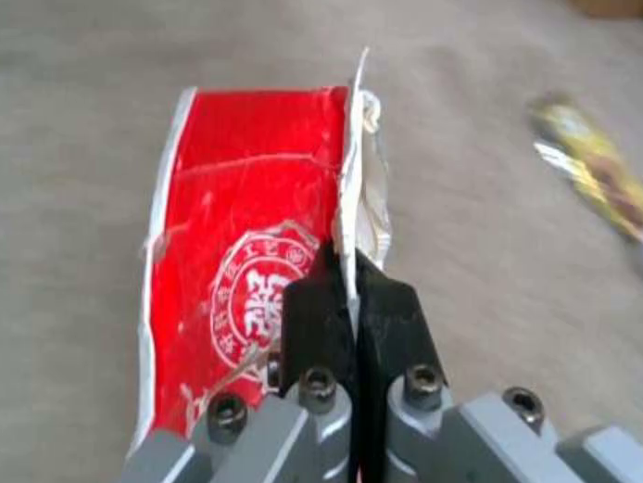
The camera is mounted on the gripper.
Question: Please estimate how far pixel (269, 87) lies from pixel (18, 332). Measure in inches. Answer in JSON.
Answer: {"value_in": 8.5}

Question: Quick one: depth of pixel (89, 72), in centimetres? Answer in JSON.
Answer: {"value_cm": 28.6}

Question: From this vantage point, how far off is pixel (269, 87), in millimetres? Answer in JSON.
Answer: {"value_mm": 345}

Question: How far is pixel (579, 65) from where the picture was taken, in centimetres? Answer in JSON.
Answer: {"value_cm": 61.4}

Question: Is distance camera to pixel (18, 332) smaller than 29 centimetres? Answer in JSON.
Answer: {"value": true}

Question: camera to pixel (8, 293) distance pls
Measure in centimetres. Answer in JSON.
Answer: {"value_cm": 19.6}

